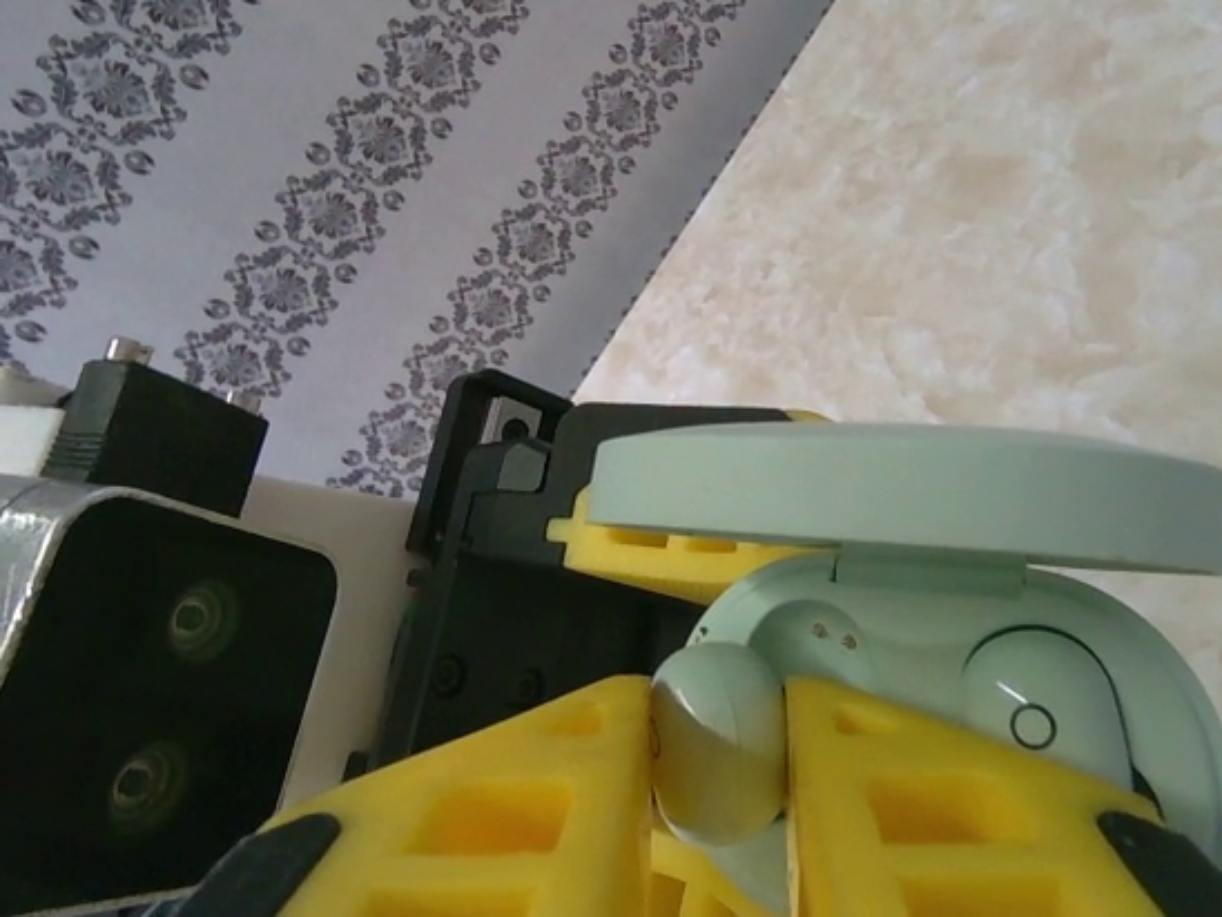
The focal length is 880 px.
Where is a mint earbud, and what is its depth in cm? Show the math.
Location: (719, 739)
Opposite edges: (719, 641), (719, 844)
Size in the image = 844 - 641 = 203 px
Physical size ~ 1.9 cm
Depth = focal length * physical size / size in the image = 880 * 1.9 / 203 = 8.2 cm
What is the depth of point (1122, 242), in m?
0.423
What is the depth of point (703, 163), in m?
0.718
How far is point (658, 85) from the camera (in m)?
0.673
